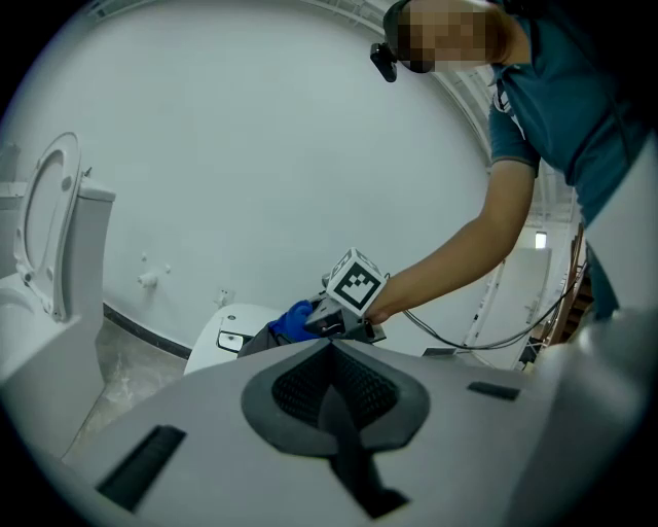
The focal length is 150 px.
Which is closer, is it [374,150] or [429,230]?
[374,150]

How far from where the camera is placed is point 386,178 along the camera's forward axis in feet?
2.498

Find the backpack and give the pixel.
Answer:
(261, 345)

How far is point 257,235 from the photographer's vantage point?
1.998 ft

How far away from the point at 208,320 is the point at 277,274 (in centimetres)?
40.3

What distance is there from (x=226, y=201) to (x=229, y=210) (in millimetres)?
41

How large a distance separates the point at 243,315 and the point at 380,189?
2.728 feet

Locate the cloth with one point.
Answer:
(293, 322)

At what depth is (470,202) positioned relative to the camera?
1.096 m

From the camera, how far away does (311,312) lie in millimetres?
277

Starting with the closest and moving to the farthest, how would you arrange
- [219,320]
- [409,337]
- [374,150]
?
[219,320]
[374,150]
[409,337]

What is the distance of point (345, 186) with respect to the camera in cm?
69.8

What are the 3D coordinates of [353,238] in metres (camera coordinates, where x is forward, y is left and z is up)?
(0.756, -0.113, 0.120)

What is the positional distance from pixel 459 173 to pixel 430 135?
434 millimetres

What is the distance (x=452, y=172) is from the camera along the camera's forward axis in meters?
0.954

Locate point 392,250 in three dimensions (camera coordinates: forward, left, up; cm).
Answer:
(84.9, -35.3, 6.8)

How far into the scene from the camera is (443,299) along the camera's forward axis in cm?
111.3

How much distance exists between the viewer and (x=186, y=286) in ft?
1.755

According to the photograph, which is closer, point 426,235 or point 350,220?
point 350,220
